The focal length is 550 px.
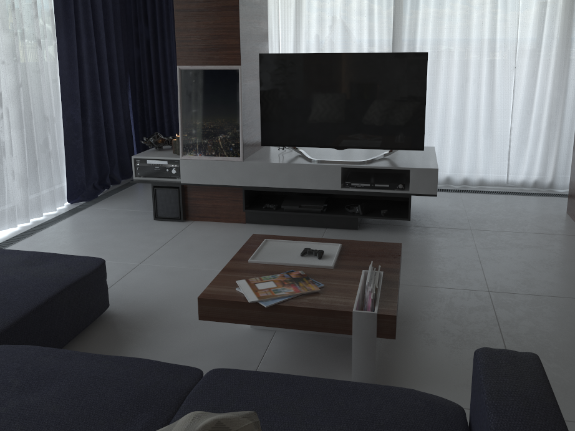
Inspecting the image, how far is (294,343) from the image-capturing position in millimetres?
2602

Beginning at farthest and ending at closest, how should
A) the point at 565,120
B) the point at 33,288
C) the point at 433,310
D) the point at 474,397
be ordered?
the point at 565,120 → the point at 433,310 → the point at 33,288 → the point at 474,397

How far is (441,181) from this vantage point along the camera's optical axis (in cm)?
531

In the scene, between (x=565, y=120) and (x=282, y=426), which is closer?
(x=282, y=426)

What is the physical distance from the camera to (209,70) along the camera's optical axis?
13.1 feet

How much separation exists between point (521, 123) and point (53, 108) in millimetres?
4130

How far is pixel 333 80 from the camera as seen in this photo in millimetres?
3967

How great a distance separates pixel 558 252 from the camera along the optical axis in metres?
3.63

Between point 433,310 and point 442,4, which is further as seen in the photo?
point 442,4

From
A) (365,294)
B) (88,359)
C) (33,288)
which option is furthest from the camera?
(33,288)

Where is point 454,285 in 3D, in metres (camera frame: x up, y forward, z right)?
(-0.40, 3.16, 0.95)

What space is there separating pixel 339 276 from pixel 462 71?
10.7ft

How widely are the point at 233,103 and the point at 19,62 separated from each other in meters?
1.63

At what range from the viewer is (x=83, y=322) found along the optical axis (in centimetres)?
266

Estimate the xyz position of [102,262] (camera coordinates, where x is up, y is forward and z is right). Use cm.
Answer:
(-24, 281, -93)

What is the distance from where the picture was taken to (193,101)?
4.08 meters

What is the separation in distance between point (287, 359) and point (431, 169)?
6.25 ft

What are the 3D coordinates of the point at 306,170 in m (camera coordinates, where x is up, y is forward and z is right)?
(0.33, 4.00, 0.14)

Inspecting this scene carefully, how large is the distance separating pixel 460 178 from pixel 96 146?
348 centimetres

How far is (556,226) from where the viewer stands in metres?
4.12

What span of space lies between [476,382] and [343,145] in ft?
9.00

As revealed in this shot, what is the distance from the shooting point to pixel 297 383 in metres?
1.78

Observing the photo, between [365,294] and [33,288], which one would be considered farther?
[33,288]
